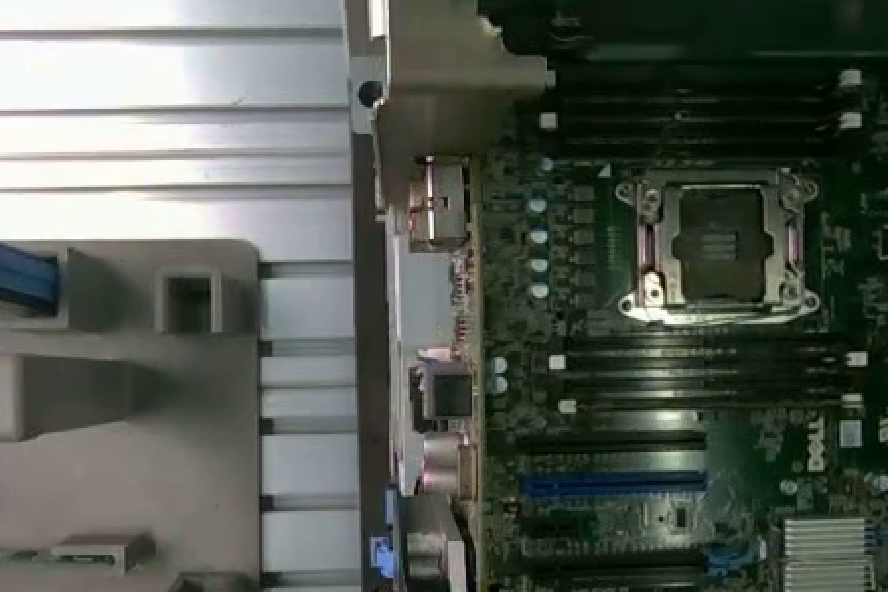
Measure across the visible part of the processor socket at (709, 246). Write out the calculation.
Real span: about 8.2 cm
Endpoints: (639, 248), (803, 245)
Apparent span = sqrt((803 - 639)^2 + (248 - 245)^2) = 164 px
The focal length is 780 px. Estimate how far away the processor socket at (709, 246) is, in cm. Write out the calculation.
Depth = focal length * real span / apparent span = 780 * 8.2 / 164 = 39.0 cm
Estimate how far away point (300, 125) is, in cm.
39.6
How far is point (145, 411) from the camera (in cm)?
39.3
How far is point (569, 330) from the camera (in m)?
0.38
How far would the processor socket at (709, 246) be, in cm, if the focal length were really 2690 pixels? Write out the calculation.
Depth = focal length * real span / apparent span = 2690 * 8.2 / 164 = 134.5 cm
